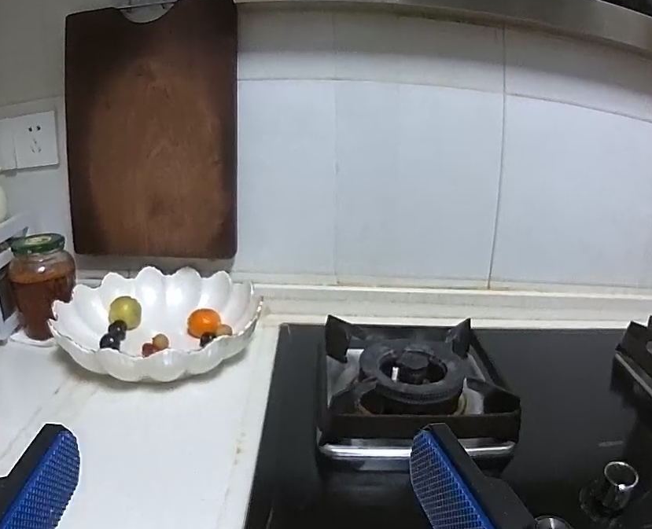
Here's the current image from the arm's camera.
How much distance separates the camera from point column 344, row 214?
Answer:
Roughly 72.6 centimeters
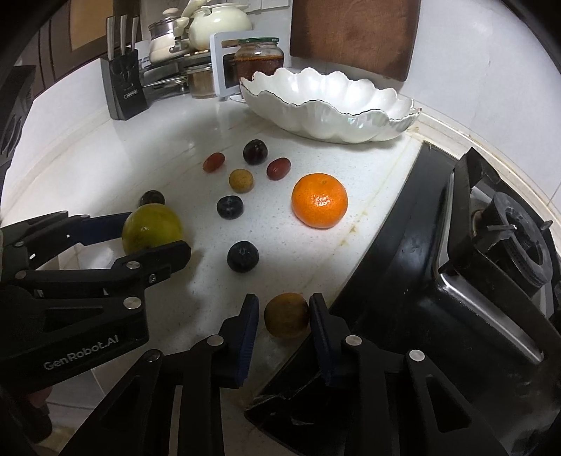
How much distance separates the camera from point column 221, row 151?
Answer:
Roughly 25.0 centimeters
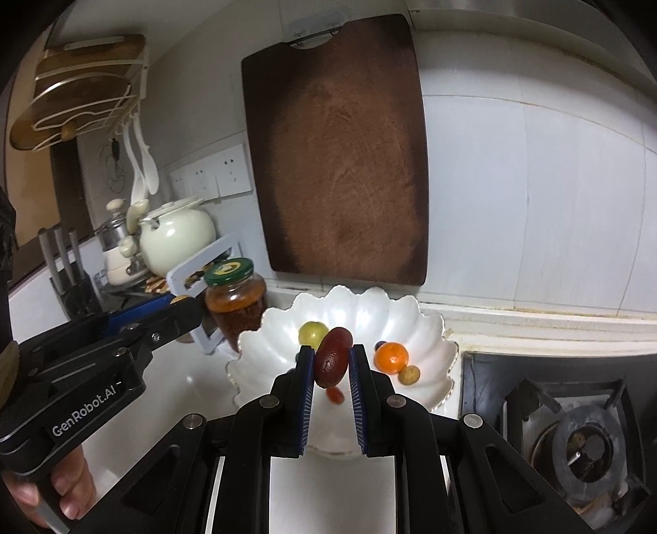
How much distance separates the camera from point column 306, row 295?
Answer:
Roughly 41.4 centimeters
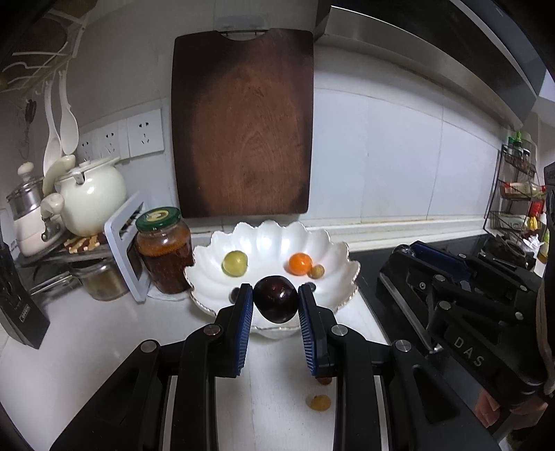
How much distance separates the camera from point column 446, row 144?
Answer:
Roughly 42.0 centimeters
